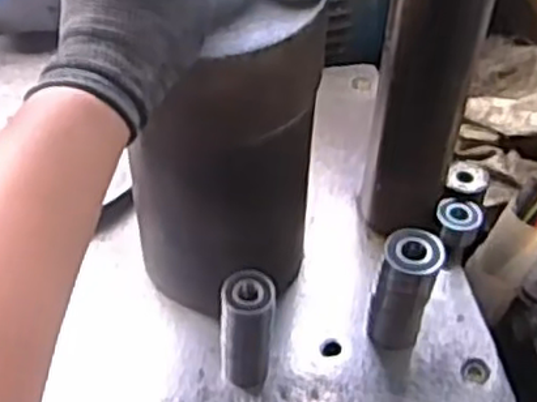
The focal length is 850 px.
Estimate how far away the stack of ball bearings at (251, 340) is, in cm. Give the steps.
Endpoints: (250, 271), (243, 392)
True size ≈ 8.4 cm
Apparent size = √((250 − 243)² + (392 − 271)²) = 121 px
Depth = focal length × true size ÷ apparent size = 850 × 8.4 ÷ 121 = 59.0 cm
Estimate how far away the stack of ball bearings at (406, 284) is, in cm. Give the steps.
Endpoints: (421, 229), (388, 354)
True size ≈ 9.2 cm
Apparent size = √((421 − 388)² + (354 − 229)²) = 129 px
Depth = focal length × true size ÷ apparent size = 850 × 9.2 ÷ 129 = 60.6 cm
